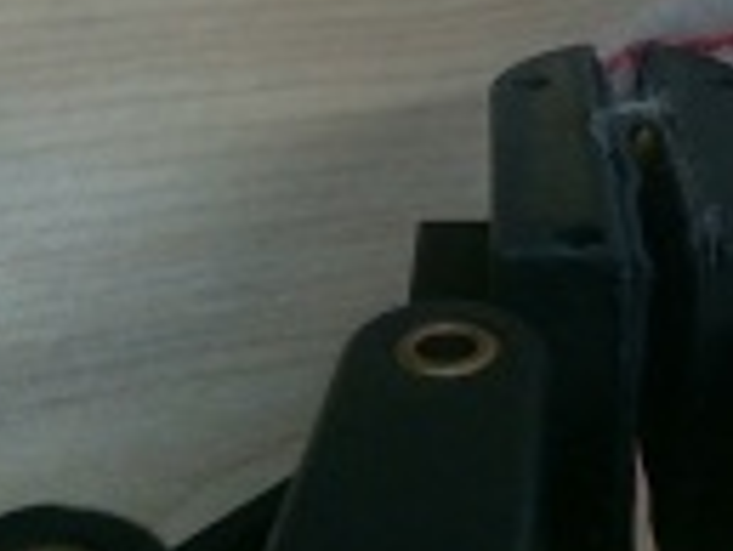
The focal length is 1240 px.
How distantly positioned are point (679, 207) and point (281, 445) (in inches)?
1.91

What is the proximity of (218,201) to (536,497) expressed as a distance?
6.6 cm

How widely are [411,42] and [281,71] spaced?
0.047 feet

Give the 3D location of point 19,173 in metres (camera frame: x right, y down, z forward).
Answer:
(-0.032, -0.010, 0.119)

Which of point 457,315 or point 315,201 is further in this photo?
point 315,201

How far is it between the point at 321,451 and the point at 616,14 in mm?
84

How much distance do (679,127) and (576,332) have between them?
0.065 feet

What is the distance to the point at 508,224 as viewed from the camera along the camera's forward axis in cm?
7.8

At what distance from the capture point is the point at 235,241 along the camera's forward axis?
0.393ft

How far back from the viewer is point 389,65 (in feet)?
0.421

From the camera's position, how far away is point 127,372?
11.5 centimetres

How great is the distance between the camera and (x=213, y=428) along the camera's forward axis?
0.114m

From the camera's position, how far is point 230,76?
0.412 ft

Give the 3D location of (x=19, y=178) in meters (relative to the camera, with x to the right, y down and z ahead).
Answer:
(-0.032, -0.009, 0.119)

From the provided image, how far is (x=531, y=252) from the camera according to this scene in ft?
0.249

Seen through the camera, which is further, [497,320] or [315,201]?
[315,201]

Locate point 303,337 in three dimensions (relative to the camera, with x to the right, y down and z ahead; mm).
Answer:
(-5, 5, 118)

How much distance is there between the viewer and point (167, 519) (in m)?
0.111

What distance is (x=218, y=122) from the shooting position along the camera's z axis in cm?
12.4
